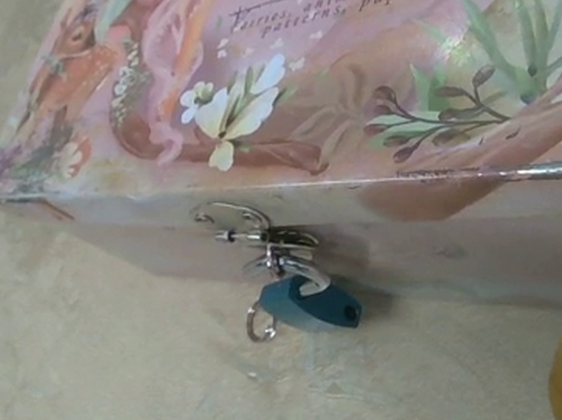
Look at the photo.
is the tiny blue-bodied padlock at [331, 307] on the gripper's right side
yep
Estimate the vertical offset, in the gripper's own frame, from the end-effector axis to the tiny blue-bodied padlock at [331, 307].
down 5.3 cm
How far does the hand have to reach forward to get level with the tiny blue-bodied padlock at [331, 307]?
approximately 7.2 cm
